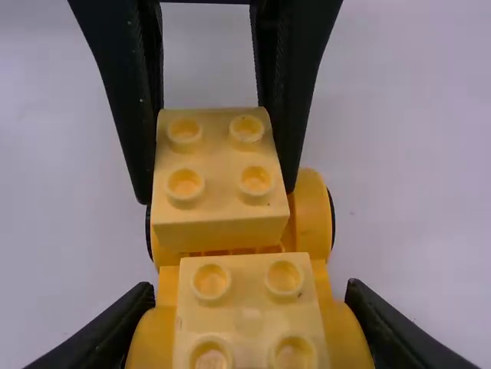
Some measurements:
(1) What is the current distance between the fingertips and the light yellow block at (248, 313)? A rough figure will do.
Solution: 3 cm.
